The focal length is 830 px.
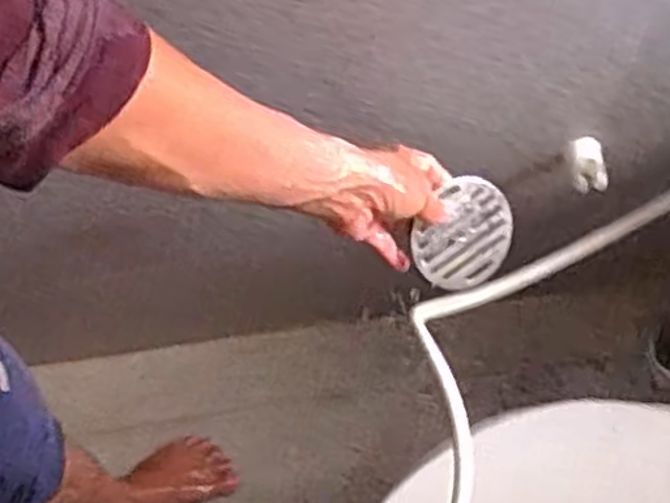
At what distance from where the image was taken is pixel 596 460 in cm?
80.7

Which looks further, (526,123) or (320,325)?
(320,325)

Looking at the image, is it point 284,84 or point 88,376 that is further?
point 88,376

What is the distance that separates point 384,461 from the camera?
113.3cm

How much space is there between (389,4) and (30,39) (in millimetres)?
267

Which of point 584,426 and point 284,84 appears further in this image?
point 584,426

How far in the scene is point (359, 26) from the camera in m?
0.557

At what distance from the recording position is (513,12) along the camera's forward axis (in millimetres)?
568

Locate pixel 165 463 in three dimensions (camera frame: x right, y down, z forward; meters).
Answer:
(-0.231, 0.288, 1.129)

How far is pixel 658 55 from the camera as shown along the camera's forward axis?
64.6cm

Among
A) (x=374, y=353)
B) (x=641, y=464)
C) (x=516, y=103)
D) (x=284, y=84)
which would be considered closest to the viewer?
(x=284, y=84)

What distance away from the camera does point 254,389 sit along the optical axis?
3.863ft

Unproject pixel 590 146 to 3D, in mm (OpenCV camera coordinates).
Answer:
(234, -95, 753)

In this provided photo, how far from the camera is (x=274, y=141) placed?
0.489 m

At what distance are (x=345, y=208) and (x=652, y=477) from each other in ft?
1.493

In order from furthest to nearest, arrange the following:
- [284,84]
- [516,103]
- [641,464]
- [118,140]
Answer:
1. [641,464]
2. [516,103]
3. [284,84]
4. [118,140]

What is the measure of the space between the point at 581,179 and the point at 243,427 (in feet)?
2.035

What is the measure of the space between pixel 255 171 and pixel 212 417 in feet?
2.471

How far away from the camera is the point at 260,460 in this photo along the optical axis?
1.148 meters

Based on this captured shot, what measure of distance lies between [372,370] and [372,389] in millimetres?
27

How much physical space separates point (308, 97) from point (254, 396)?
0.654 metres

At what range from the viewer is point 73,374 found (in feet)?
3.824

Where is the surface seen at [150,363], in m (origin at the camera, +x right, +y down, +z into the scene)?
(-0.263, 0.160, 1.182)
